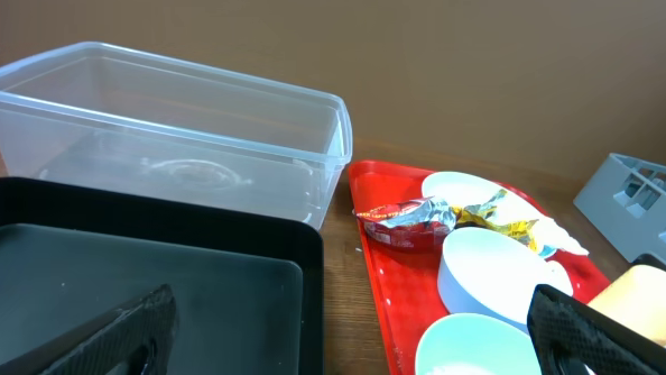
Query: For the bowl at pixel (471,345) to come early in a sideways sweep across the picture, which side should the sweep start on, left or right?
Result: right
Query: If one arm comes in from the left edge of the photo and another from the right, which arm is nearer to the bowl at pixel (471,345), left or right?
Result: right
